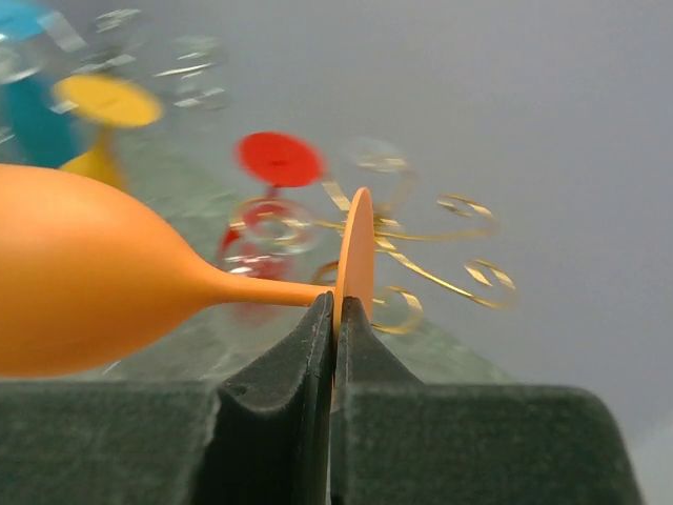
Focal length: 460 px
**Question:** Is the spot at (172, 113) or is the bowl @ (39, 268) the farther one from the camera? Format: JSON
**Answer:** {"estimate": "spot at (172, 113)"}

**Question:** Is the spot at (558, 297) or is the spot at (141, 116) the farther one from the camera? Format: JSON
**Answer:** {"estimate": "spot at (558, 297)"}

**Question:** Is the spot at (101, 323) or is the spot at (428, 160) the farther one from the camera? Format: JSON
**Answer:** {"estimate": "spot at (428, 160)"}

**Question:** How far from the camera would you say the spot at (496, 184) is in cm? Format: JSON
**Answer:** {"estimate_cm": 63.1}

